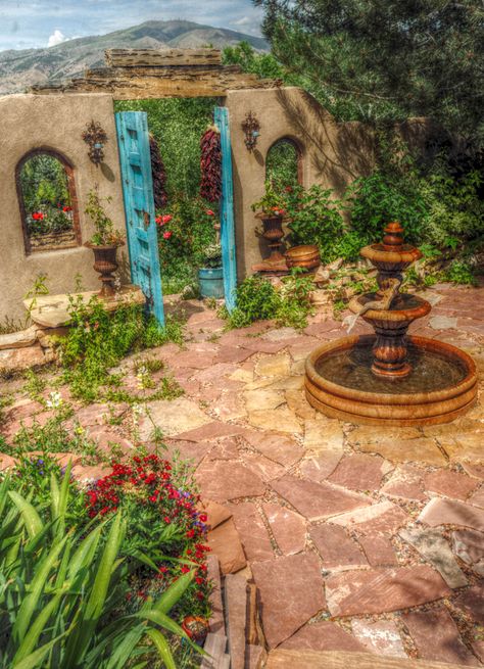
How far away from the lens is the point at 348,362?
6160 millimetres

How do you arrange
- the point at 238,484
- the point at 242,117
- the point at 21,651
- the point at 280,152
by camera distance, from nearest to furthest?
the point at 21,651
the point at 238,484
the point at 242,117
the point at 280,152

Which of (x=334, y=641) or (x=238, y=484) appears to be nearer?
(x=334, y=641)

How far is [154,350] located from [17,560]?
15.8 ft

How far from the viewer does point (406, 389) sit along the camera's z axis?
5.52m

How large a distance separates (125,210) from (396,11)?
4305 mm

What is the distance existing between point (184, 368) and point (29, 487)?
3134mm

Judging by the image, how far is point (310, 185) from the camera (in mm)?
9391

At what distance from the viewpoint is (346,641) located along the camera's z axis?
3086 millimetres

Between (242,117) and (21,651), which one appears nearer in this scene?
(21,651)

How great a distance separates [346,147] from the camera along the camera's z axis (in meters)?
9.69

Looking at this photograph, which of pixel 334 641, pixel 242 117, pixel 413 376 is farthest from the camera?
pixel 242 117

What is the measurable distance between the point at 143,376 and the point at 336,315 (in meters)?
3.00

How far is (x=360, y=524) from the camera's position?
3.99m

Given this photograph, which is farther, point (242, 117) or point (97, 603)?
point (242, 117)

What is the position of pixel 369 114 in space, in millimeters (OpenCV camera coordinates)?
(1967, -3397, 9352)

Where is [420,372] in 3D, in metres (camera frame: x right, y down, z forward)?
(1.73, 0.37, 5.86)

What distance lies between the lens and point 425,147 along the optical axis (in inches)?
401

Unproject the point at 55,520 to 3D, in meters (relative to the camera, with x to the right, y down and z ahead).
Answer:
(-0.79, 0.79, 2.56)

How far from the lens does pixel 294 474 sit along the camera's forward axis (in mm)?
4609

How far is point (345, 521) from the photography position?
4035mm

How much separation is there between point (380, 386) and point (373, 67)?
4.77 metres

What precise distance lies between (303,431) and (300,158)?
17.7ft
